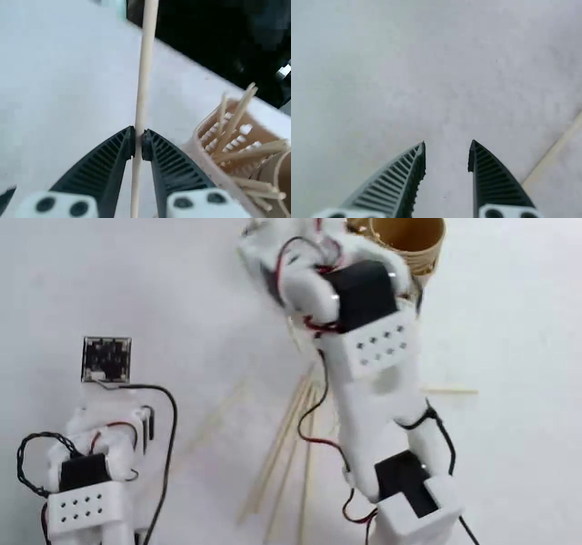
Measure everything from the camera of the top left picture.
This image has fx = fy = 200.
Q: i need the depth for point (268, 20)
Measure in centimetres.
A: Estimated at 51.5 centimetres.
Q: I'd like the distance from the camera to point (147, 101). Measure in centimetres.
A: That's 41.0 centimetres.
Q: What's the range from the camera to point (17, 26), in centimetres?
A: I'd say 46.4 centimetres.
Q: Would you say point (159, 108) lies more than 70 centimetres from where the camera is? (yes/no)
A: no
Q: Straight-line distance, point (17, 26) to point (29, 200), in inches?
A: I'd say 20.5 inches.
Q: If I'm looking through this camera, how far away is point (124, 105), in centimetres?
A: 40.1 centimetres from the camera.
